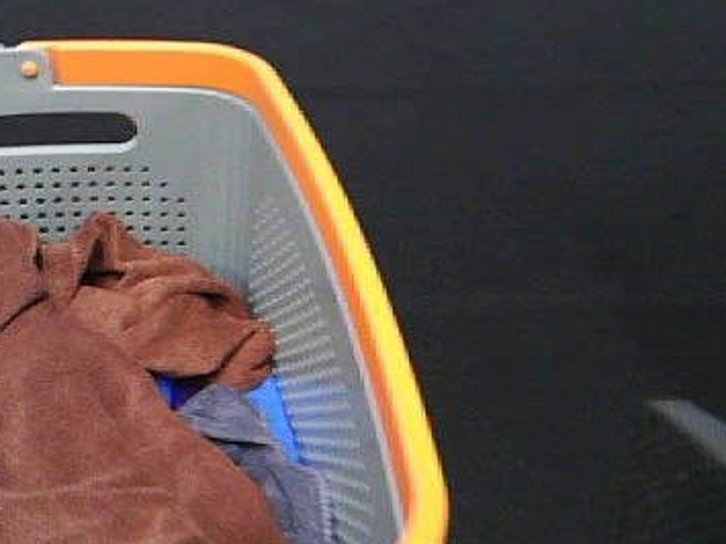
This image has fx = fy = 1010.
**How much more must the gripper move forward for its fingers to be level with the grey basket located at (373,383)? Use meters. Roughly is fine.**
0.21 m

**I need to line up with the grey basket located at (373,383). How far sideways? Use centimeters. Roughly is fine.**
right: 4 cm

